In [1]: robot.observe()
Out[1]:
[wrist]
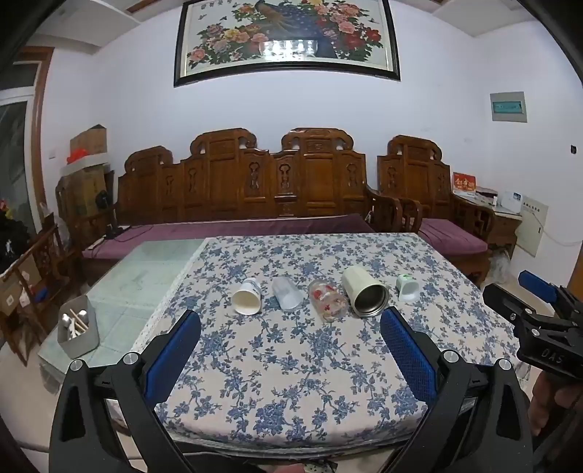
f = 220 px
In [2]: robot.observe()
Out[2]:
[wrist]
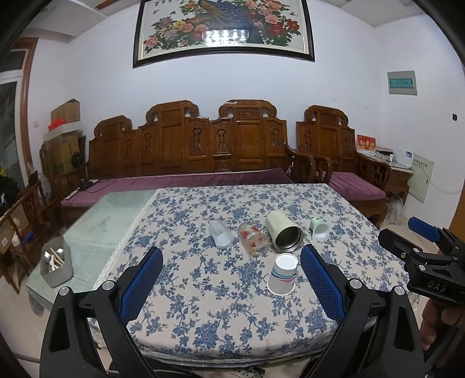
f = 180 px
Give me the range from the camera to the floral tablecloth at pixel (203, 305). The floral tablecloth at pixel (203, 305) sits about 0.346 m away.
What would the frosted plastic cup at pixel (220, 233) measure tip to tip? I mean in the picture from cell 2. Roughly 0.094 m.
